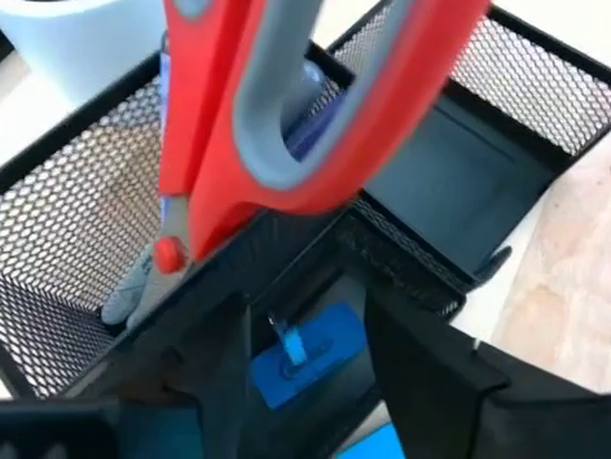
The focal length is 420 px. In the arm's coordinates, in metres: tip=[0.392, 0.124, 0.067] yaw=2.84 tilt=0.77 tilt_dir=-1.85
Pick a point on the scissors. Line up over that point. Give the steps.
Scissors: at (276, 109)
Where the gripper would land: (304, 303)
Gap right in the image ~ -0.007 m
Gap up in the image ~ 0.023 m
Image right, in the arm's axes = (cos(yaw), sin(yaw)) = (cos(2.84), sin(2.84)) = (-0.955, 0.297)
Image up, in the arm's axes = (-sin(yaw), cos(yaw)) = (-0.297, -0.955)
Move = gap right * image right + gap up * image up = -0.007 * (-0.955, 0.297) + 0.023 * (-0.297, -0.955) = (0.000, -0.024) m
Goal = tip + move = (0.392, 0.124) + (0.000, -0.024) = (0.392, 0.100) m
Length of the move = sqrt(0.000**2 + (-0.024)**2) = 0.024 m
Lined up before the move (within 0.02 m)? 0.024 >= 0.02, so no
